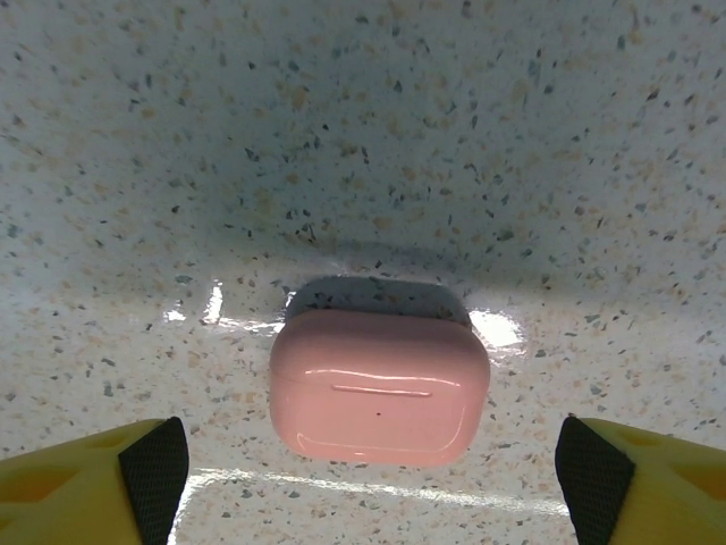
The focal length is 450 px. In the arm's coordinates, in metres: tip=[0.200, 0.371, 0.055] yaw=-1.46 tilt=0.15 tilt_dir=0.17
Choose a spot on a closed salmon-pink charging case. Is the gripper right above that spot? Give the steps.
Closed salmon-pink charging case: pixel (380, 386)
Going straight down, the gripper lands at: (371, 383)
Offset right in the picture ≈ 0.003 m
Offset up in the picture ≈ 0.000 m
Picture right, in the arm's axes = (cos(yaw), sin(yaw)) = (cos(-1.46), sin(-1.46)) = (0.111, -0.994)
Picture up, in the arm's axes = (-sin(yaw), cos(yaw)) = (0.994, 0.111)
Move = offset right * picture right + offset up * picture up = 0.003 * (0.111, -0.994) + 0.000 * (0.994, 0.111) = (0.000, -0.003) m
Target = tip + move = (0.200, 0.371) + (0.000, -0.003) = (0.200, 0.368) m
Length of the move = sqrt(0.000^2 + (-0.003)^2) = 0.003 m
Lined up (within 0.02 m)? 0.003 < 0.02, so yes
